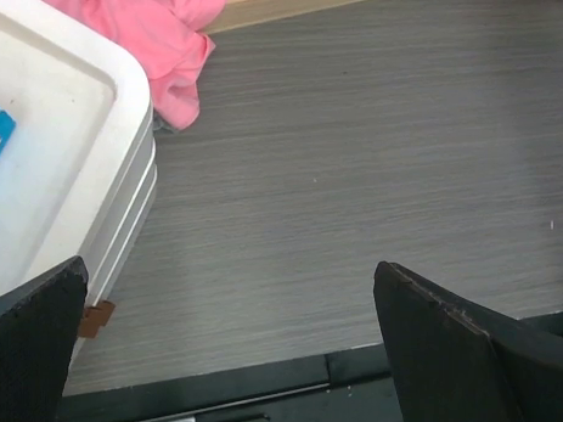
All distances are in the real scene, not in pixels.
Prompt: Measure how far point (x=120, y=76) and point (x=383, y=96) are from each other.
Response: 0.375 metres

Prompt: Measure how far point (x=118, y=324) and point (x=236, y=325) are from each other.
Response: 0.111 metres

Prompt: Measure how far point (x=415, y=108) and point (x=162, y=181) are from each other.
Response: 0.289 metres

